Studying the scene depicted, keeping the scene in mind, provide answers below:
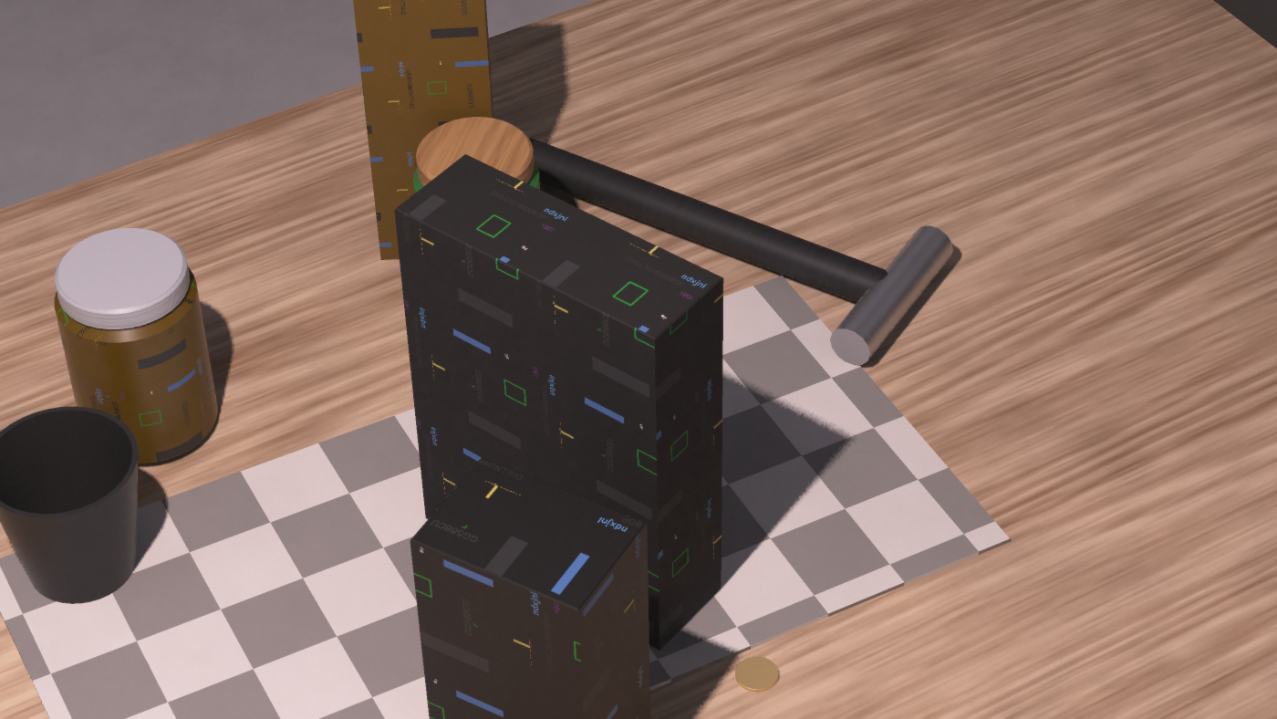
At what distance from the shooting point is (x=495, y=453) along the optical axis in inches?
55.62

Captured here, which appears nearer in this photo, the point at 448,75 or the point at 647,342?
the point at 647,342

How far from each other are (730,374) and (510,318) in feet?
0.90

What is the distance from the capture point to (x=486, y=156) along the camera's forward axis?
1560mm

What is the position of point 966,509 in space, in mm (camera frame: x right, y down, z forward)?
(185, 85, 1495)

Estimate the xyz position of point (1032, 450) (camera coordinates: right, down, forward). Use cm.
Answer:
(22.8, 5.2, 153.3)

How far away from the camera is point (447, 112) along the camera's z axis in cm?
159.1

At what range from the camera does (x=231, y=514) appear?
4.927ft

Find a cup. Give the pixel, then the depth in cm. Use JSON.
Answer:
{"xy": [67, 479], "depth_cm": 147.4}

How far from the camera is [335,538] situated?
1.49 meters

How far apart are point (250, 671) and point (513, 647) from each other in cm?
21.0

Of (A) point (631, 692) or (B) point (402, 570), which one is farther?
(B) point (402, 570)

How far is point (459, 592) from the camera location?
1.26 m

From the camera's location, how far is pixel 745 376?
1.58 meters

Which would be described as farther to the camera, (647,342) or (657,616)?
(657,616)

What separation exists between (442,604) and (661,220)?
0.45 meters

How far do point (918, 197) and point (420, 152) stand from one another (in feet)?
1.11

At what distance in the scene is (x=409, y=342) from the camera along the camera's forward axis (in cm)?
140.4

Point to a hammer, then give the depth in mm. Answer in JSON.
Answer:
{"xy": [765, 246], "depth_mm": 1632}
